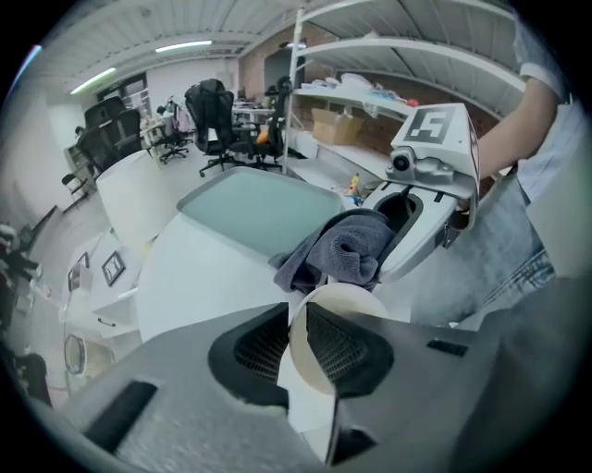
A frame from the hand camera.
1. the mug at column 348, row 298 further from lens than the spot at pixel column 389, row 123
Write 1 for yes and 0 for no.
0
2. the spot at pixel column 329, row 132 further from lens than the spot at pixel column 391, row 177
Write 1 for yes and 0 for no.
1
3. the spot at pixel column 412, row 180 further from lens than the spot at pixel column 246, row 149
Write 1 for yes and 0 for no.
0
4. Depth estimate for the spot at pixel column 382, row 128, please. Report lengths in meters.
1.099 m
